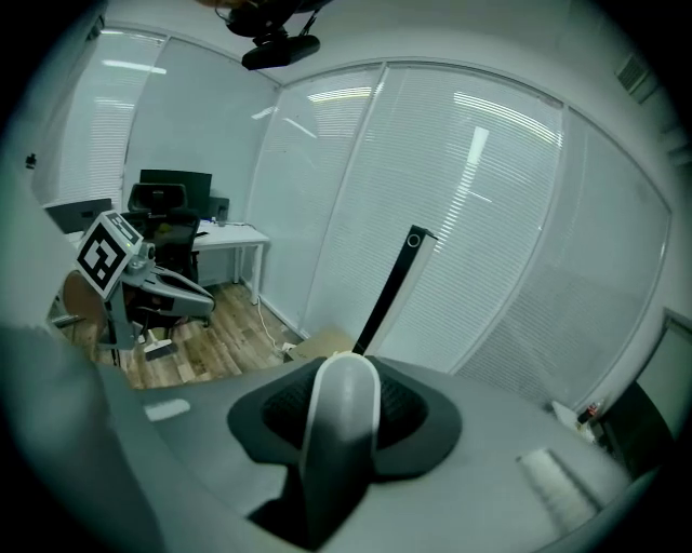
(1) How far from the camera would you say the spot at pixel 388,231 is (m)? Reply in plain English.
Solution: The estimated depth of the spot at pixel 388,231 from the camera is 0.902m.
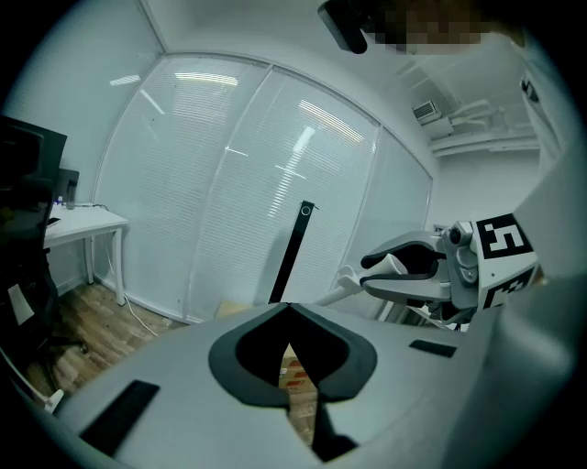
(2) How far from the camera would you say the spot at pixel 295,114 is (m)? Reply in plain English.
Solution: The estimated depth of the spot at pixel 295,114 from the camera is 0.871m.
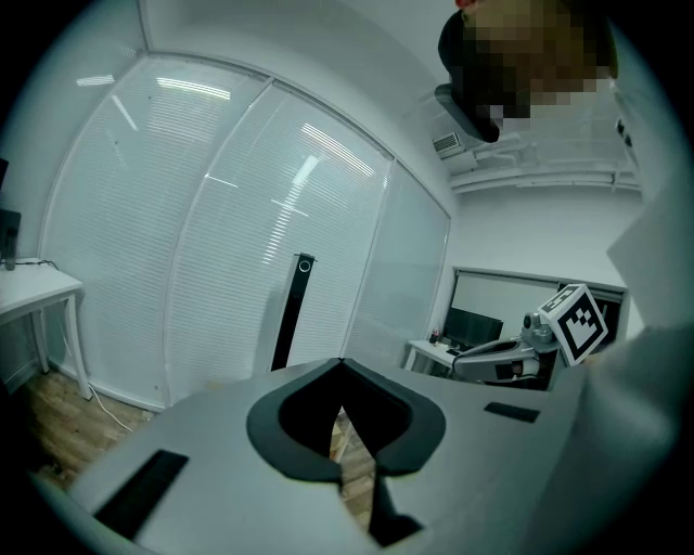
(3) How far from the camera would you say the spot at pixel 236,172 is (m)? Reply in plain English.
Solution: The estimated depth of the spot at pixel 236,172 from the camera is 0.700m.
